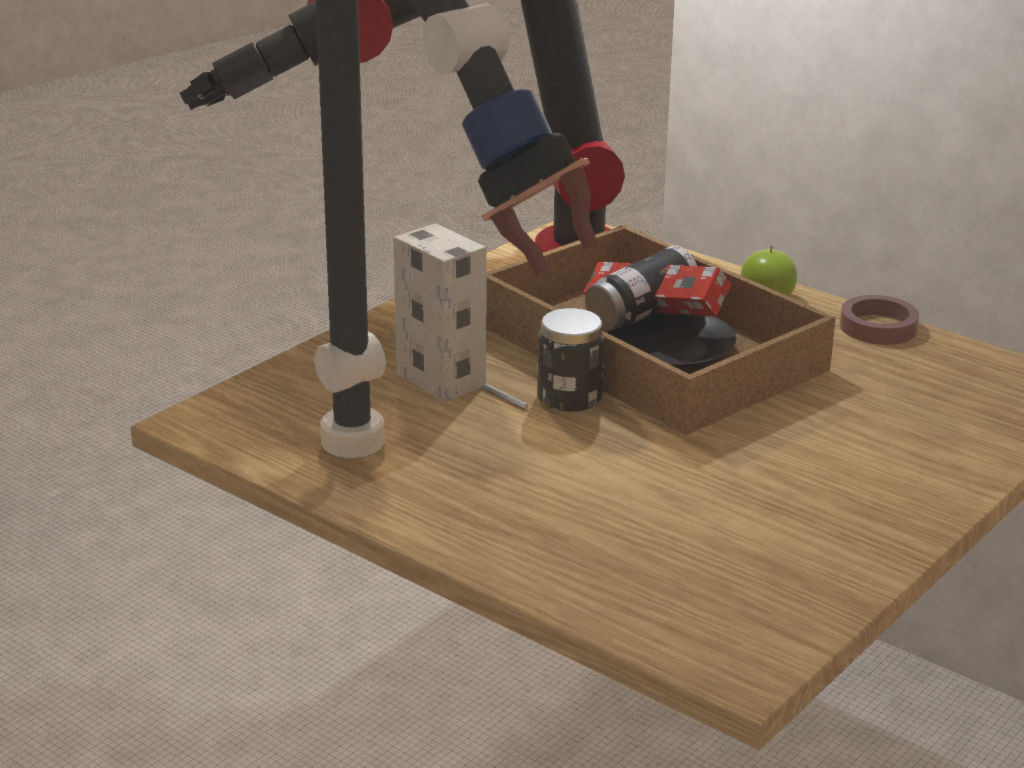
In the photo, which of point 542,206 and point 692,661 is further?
point 542,206

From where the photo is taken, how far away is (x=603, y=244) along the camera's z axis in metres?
2.43

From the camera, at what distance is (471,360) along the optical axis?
2163mm

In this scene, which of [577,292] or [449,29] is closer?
[449,29]

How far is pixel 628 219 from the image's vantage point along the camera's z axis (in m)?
4.57

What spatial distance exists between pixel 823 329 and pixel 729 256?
69.4 cm

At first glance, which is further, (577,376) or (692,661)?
(577,376)

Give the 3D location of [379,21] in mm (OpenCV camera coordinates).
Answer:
(-168, -460, 2250)

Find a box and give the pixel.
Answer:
[440,311]

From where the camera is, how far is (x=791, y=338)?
85.11 inches

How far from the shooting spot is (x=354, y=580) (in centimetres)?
311.5

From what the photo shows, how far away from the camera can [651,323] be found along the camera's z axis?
2.33 meters

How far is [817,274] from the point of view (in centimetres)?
278.3

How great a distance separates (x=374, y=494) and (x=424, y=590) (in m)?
1.15

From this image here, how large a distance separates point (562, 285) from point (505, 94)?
804 millimetres

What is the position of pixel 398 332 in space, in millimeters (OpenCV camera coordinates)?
(-140, -64, 2189)

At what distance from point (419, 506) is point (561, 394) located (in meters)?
0.27

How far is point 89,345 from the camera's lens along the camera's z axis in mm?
3908
